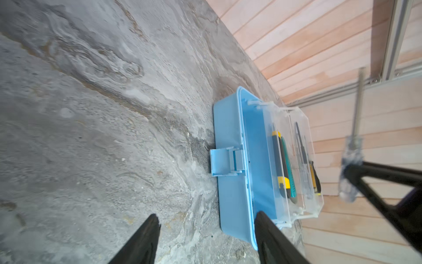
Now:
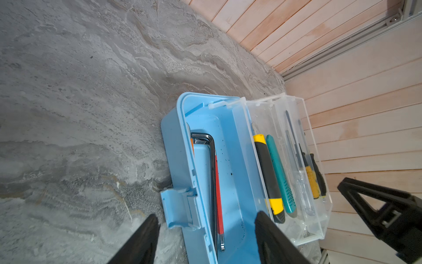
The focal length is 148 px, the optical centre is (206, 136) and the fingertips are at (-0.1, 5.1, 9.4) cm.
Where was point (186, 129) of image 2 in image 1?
[240, 108]
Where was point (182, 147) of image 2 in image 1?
[235, 119]
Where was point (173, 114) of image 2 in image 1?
[230, 98]
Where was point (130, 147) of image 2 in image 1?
[196, 114]
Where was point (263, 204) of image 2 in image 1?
[276, 181]
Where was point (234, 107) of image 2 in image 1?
[264, 107]
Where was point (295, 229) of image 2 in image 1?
[296, 208]
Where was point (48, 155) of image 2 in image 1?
[160, 100]
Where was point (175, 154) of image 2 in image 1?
[225, 125]
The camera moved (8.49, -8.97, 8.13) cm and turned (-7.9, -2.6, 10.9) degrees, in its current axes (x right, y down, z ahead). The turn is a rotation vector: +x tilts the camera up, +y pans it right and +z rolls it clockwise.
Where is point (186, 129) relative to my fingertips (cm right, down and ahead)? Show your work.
In image 1: (240, 108)
Lens distortion: small
With the camera's turn undone = (240, 108) rotated by (7.9, 2.6, -10.9) degrees = (240, 79)
Shift in x = 240 - 186 = 54 px
Pixels from centre = 240 - 206 = 34 px
Depth = (focal length · move right - pixels from centre · move ahead) / shift = (148 · 8.49 - 34 · 8.13) / 54 = (1256.52 - 276.42) / 54 = 980.1 / 54 = 18.2 cm
Right of the camera ≈ -2.5 cm
Down from the camera ≈ -0.7 cm
Offset = (right, down, depth) - fingertips = (-2.5, -0.7, 18.2) - (-0.1, 5.1, 9.4) = (-2.4, -5.8, 8.8) cm
Between the fingers? no
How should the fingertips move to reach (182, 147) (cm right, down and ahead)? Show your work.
In image 1: (235, 119)
Lens distortion: small
With the camera's turn undone = (235, 119) rotated by (7.9, 2.6, -10.9) degrees = (237, 92)
Shift in x = 237 - 182 = 55 px
Pixels from centre = 237 - 206 = 31 px
Depth = (focal length · move right - pixels from centre · move ahead) / shift = (148 · 8.49 - 31 · 8.13) / 55 = (1256.52 - 252.03) / 55 = 1004.49 / 55 = 18.3 cm
Right of the camera = (x - centre x) · depth / focal length = (182 - 206) · 18.3 / 148 = -3.0 cm
Down from the camera = (y - centre y) · depth / focal length = (147 - 136) · 18.3 / 148 = 1.4 cm
Offset = (right, down, depth) - fingertips = (-3.0, 1.4, 18.3) - (-0.1, 5.1, 9.4) = (-2.9, -3.7, 8.9) cm
Between the fingers? no
